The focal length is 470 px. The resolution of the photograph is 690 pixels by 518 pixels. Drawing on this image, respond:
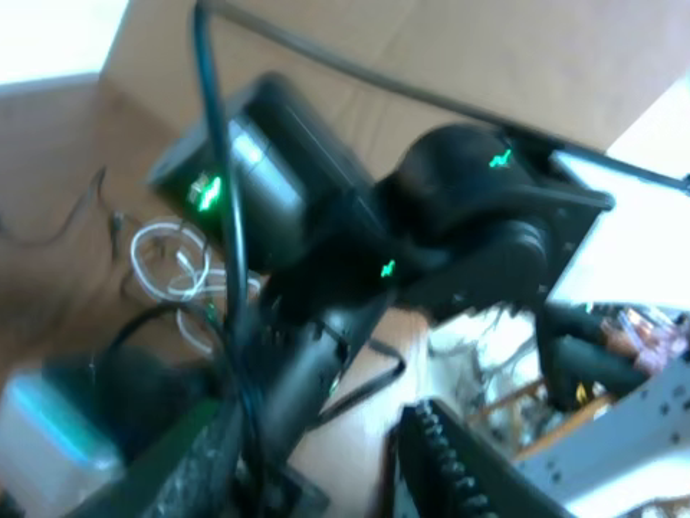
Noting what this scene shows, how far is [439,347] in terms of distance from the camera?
2.95 metres

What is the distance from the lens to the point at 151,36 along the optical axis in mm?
820

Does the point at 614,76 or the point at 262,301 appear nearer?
the point at 262,301

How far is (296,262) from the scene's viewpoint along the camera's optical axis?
7.82 inches

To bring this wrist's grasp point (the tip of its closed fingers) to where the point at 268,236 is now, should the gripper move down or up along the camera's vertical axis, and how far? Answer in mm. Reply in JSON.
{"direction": "up", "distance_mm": 43}

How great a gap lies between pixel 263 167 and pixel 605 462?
0.33 metres

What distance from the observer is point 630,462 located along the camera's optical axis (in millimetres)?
331

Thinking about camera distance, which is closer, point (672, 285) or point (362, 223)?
point (362, 223)

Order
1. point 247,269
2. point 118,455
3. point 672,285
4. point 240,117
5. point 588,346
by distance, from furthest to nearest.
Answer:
point 588,346, point 672,285, point 247,269, point 240,117, point 118,455

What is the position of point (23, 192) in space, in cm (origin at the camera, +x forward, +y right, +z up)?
(54.4, -39.1, 8.1)

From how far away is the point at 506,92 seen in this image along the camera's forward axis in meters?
0.78

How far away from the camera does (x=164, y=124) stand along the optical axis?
2.872 feet

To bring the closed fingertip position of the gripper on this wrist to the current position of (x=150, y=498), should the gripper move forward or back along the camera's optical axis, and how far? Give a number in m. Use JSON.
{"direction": "back", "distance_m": 0.037}

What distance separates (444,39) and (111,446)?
79.2 centimetres

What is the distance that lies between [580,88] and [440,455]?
832 millimetres

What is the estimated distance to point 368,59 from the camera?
0.79 meters

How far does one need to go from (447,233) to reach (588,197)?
0.06 meters

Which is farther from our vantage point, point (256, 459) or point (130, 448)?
point (256, 459)

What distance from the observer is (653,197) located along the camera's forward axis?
0.679 feet

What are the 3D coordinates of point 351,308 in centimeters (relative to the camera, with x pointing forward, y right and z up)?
(20.8, 0.2, -2.2)

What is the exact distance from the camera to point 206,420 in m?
0.08

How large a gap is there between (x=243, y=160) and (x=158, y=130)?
2.541ft

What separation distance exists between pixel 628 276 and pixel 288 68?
28.36 inches

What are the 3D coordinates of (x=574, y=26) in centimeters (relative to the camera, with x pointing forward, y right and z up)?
(72.9, 35.0, 35.6)

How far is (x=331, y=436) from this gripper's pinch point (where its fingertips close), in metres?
0.51

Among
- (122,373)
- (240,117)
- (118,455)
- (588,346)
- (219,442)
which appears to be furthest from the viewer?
(588,346)

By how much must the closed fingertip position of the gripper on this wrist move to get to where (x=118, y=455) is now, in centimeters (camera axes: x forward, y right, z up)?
(2.0, -5.2, -1.6)
